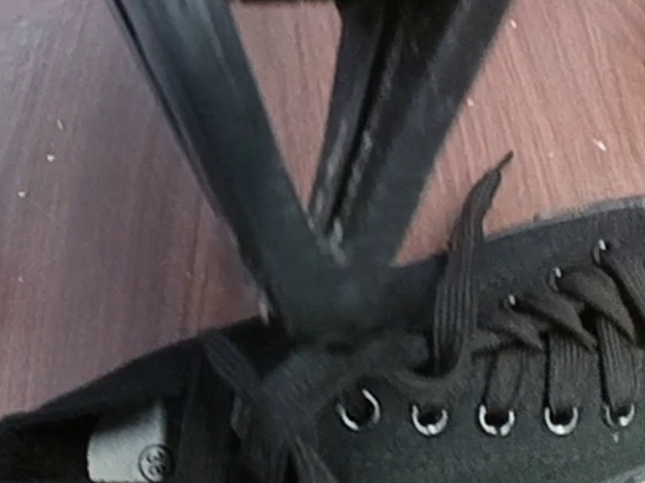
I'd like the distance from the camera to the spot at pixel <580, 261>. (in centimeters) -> 14.2
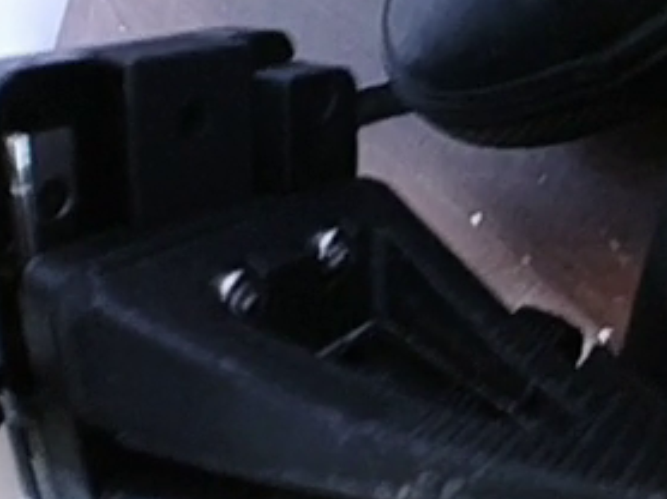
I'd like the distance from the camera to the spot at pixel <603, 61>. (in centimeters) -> 14.6
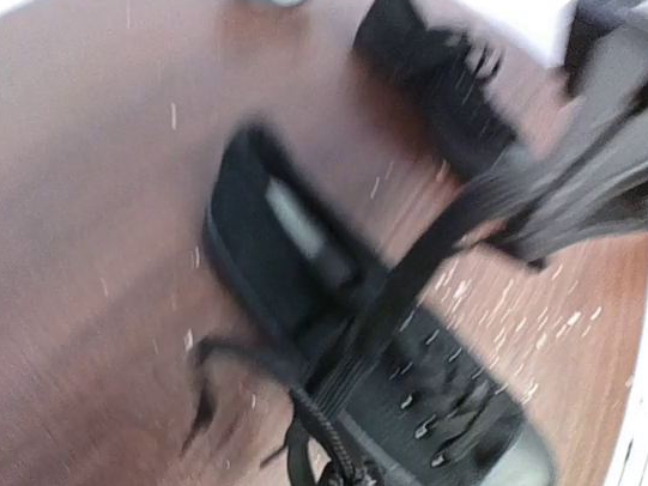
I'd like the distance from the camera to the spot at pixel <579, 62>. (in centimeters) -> 12.2
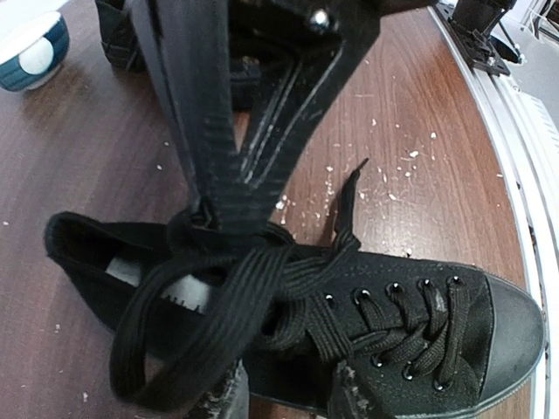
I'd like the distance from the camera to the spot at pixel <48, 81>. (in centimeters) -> 24.8
